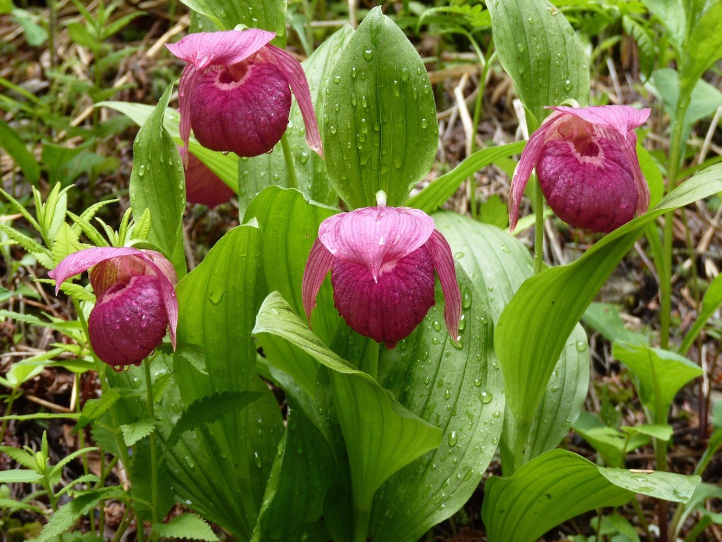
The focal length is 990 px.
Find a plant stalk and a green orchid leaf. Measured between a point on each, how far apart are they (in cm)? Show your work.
Plant stalk: at (151, 445), depth ≈ 38.9 cm
Green orchid leaf: at (499, 289), depth ≈ 44.9 cm
Offset across the image ≈ 15.6 cm
Depth offset = 44.9 - 38.9 = 6.0 cm
Distance = √(offset across the image² + depth offset²) = √(15.6² + 6.0²) = 16.7 cm
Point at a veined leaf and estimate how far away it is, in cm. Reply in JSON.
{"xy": [357, 409], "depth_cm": 38.1}
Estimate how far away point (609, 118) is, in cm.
35.9
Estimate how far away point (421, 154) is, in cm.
38.6
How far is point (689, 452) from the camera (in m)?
0.530
